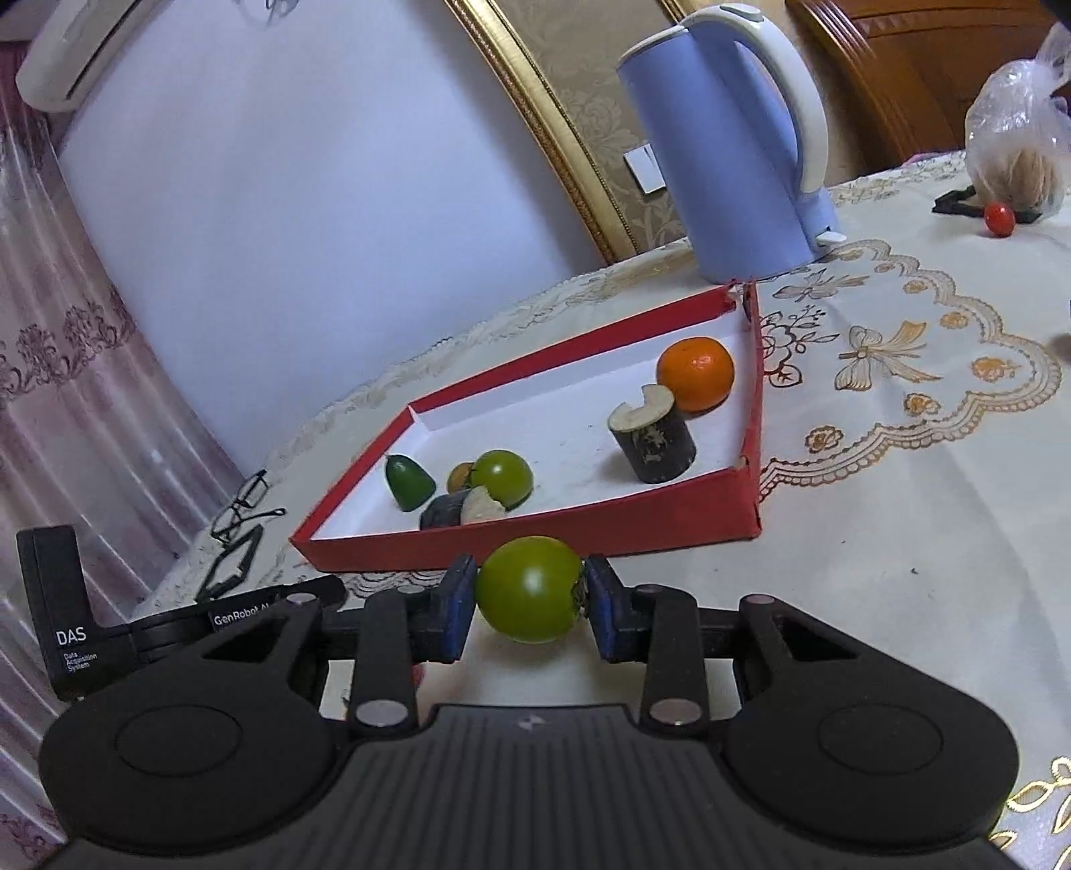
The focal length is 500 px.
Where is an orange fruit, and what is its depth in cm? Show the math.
Position in the image: (697, 369)
Edges: (673, 344), (722, 401)
Span in pixels = sqrt((722 - 673)^2 + (401 - 344)^2) = 75 px
True span: about 4.0 cm
Distance from the camera = focal length * true span / span in pixels = 500 * 4.0 / 75 = 26.7 cm
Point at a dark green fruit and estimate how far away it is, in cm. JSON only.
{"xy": [526, 584], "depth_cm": 12.8}
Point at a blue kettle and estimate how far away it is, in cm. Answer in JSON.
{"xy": [742, 152], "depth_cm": 32.1}
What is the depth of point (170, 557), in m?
1.082
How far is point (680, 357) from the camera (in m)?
0.254
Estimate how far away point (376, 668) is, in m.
0.066
